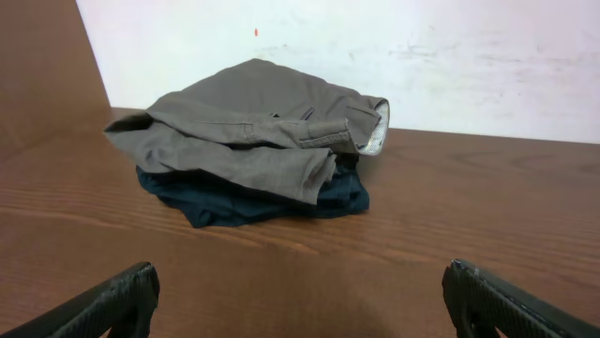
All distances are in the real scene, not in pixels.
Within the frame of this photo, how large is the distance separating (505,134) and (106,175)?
0.695m

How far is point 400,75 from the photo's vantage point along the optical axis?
0.551m

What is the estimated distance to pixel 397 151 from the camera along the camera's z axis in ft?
1.702

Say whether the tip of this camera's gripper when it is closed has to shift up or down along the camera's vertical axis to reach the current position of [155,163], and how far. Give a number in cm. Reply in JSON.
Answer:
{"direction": "up", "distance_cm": 3.9}

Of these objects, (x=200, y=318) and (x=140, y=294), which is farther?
(x=200, y=318)

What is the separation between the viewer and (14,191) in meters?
0.406

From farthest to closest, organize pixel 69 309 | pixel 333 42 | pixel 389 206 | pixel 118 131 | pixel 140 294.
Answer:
pixel 333 42
pixel 389 206
pixel 118 131
pixel 140 294
pixel 69 309

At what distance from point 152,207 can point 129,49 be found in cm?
39.0

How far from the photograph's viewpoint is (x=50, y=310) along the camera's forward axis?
0.261 meters

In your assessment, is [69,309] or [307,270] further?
[307,270]

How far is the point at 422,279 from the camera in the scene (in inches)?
11.62

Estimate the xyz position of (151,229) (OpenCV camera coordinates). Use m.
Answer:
(-0.174, 0.069, 0.348)

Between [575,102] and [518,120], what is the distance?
0.088m

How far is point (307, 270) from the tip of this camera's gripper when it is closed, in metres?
0.217

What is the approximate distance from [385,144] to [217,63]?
0.354m

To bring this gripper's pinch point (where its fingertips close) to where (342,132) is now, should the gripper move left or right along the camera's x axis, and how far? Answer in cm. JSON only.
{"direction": "right", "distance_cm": 3.7}

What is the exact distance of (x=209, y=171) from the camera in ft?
0.892

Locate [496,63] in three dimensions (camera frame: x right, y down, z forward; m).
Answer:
(0.332, -0.182, 0.517)

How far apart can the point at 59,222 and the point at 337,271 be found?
327mm

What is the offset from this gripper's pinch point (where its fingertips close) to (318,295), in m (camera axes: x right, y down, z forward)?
(0.015, 0.082, 0.184)

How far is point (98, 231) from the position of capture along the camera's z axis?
344 mm

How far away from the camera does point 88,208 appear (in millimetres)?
377

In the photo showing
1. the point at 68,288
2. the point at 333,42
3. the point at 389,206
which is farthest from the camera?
the point at 333,42

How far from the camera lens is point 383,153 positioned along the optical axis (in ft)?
1.677

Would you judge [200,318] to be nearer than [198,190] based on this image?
Yes

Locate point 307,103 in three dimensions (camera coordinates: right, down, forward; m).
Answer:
(0.006, -0.091, 0.422)

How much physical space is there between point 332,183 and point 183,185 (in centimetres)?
16.5
